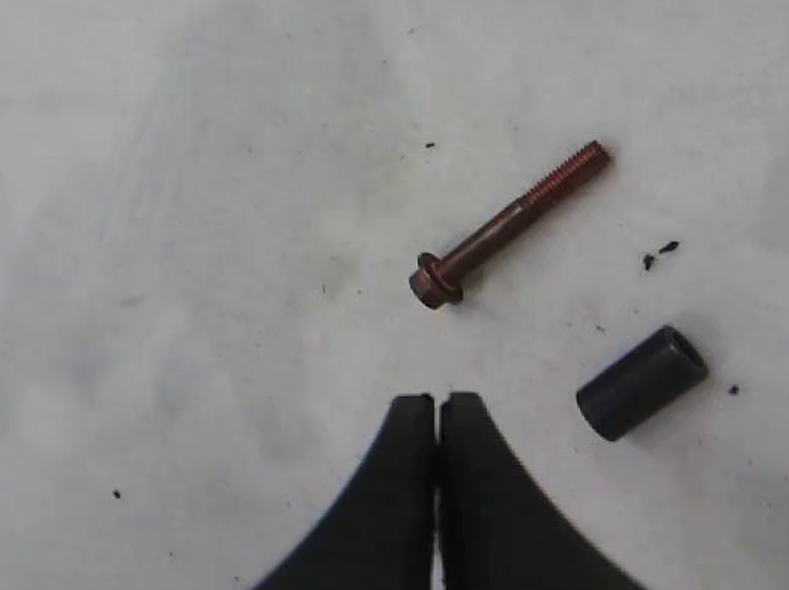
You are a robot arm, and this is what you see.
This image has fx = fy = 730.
How long do you think the sleeve at column 643, row 383 is? Reply in plain English.

Roughly 3.5 cm at its longest.

